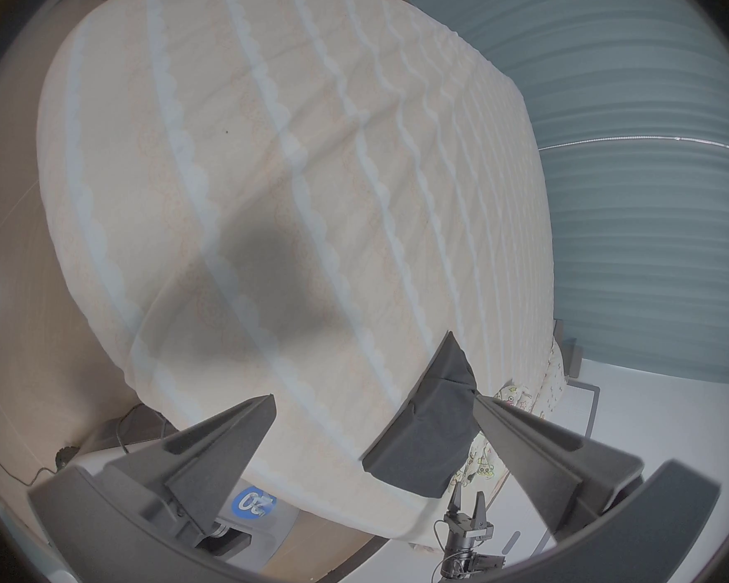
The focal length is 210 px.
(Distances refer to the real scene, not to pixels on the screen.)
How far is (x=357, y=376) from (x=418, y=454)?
17.4cm

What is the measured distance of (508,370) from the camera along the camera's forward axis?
0.525m

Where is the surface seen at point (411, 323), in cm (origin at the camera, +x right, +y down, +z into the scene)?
(5.4, 3.6, 24.3)

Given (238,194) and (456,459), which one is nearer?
(238,194)

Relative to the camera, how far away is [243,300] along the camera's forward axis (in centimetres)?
13.6

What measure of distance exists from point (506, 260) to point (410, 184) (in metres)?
0.337

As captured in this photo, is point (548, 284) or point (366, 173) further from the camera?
point (548, 284)

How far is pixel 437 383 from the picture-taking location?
24.8cm

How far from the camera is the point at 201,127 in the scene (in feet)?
0.340

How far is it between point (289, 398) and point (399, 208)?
209mm

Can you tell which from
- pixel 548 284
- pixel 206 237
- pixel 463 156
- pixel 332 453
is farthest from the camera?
pixel 548 284

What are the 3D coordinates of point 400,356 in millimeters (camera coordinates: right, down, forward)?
(40, 73, 236)

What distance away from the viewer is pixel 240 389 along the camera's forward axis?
136 millimetres

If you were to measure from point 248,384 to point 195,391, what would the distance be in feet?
0.126

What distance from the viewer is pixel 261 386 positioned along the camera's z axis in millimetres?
146

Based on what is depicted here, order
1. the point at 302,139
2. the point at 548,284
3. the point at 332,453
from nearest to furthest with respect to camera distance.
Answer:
the point at 302,139, the point at 332,453, the point at 548,284

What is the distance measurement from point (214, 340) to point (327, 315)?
0.087 metres

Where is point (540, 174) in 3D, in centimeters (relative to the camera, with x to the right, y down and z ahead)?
(79.9, -54.2, 73.9)

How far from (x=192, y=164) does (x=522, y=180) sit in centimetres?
76.7

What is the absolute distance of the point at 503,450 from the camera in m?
0.062

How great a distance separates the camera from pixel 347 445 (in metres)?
0.199

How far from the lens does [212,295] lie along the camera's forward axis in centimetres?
12.4
